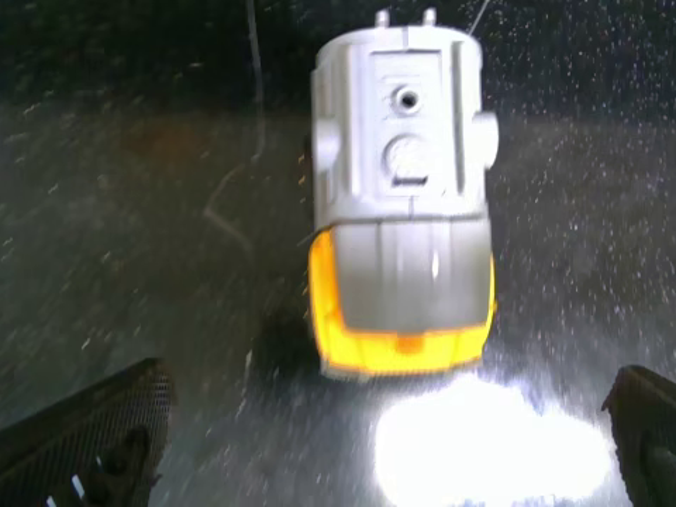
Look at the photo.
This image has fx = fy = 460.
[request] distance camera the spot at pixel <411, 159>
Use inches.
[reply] 4.4 inches
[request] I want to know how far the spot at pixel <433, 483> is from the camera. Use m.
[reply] 0.172 metres
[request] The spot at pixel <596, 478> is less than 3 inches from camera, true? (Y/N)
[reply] N
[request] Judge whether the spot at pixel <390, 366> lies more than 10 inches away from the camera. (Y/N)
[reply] N
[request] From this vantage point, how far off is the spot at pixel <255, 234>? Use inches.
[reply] 7.2 inches
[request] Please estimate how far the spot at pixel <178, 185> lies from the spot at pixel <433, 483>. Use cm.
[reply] 15.2 centimetres
